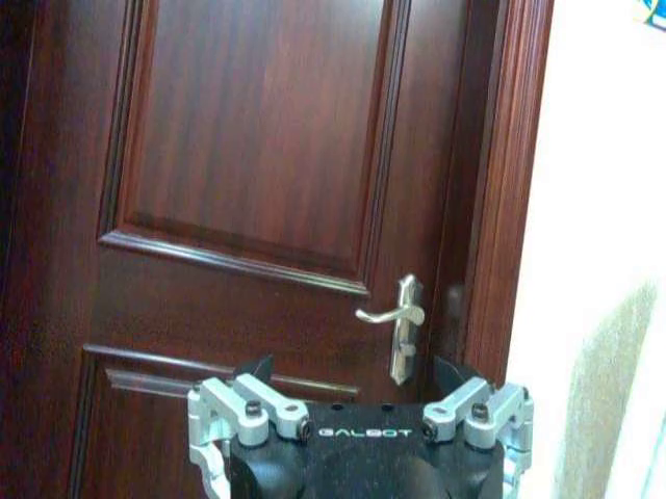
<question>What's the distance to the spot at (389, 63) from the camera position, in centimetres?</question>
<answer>57.4 cm</answer>
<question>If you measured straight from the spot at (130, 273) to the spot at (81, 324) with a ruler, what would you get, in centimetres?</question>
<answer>8.8 cm</answer>
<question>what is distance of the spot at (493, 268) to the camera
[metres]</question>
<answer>0.493 m</answer>
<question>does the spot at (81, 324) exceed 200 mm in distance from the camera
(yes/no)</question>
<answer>yes</answer>
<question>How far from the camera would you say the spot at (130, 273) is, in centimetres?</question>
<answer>50.5 cm</answer>
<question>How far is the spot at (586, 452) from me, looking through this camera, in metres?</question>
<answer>0.539 m</answer>
